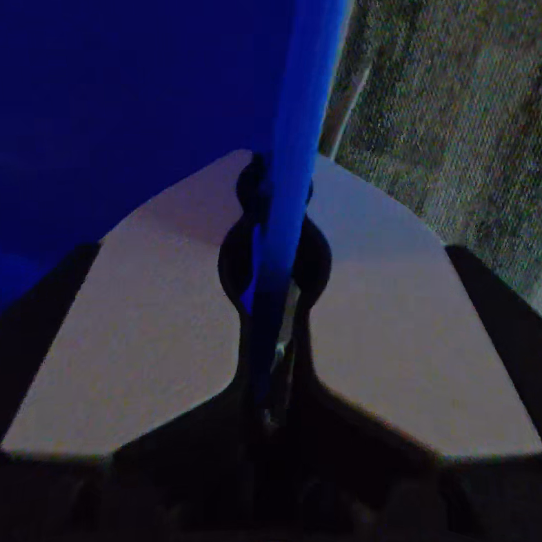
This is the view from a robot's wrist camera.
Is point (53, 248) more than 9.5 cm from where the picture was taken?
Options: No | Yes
Yes
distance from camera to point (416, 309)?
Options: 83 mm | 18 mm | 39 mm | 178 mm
83 mm
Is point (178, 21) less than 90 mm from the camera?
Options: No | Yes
No
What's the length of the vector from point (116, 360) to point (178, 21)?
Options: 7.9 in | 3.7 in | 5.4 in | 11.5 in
5.4 in
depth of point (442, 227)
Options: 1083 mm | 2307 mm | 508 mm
1083 mm
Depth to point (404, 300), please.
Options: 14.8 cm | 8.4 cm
8.4 cm
